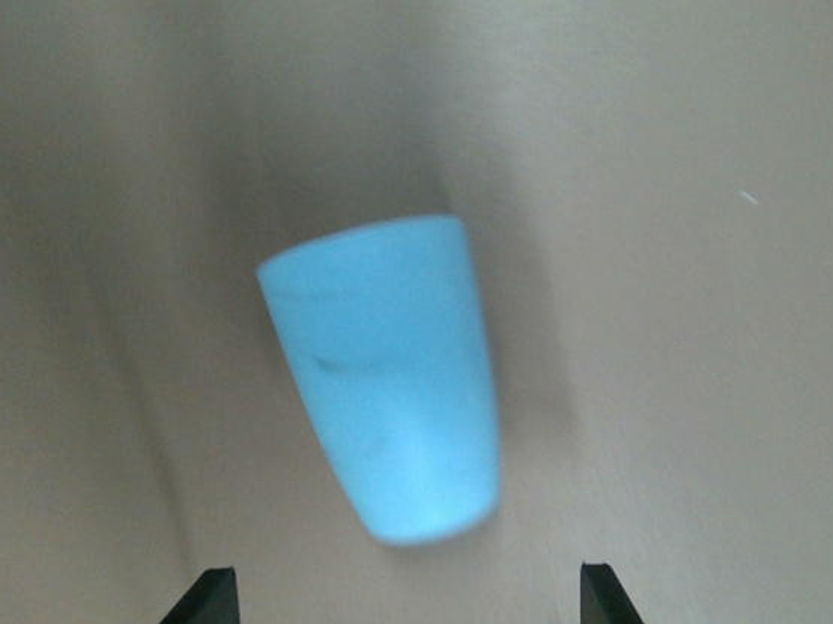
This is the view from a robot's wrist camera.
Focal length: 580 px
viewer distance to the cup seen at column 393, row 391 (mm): 179
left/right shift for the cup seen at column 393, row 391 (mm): 6 left
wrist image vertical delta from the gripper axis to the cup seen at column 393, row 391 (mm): 49 up
